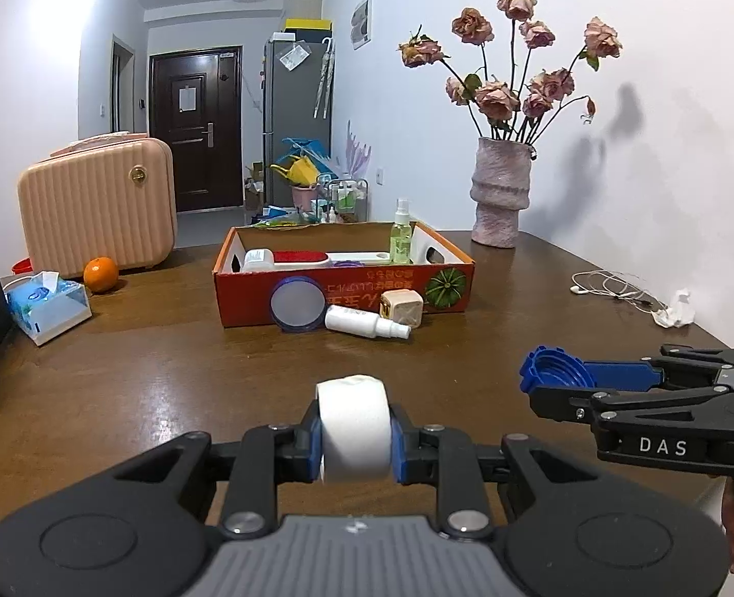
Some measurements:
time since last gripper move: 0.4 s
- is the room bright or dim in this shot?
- it's bright, with light reflecting off the tabletop.
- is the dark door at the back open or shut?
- the dark door is shut.
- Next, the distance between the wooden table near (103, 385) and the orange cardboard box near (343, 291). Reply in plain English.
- The 3D distance between the wooden table near (103, 385) and the orange cardboard box near (343, 291) comes to 29.6 cm.
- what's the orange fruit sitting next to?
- the pink ribbed suitcase
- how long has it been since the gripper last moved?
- 0.4 s
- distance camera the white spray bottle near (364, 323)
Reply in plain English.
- The white spray bottle near (364, 323) appears at a camera distance of 42.8 cm.
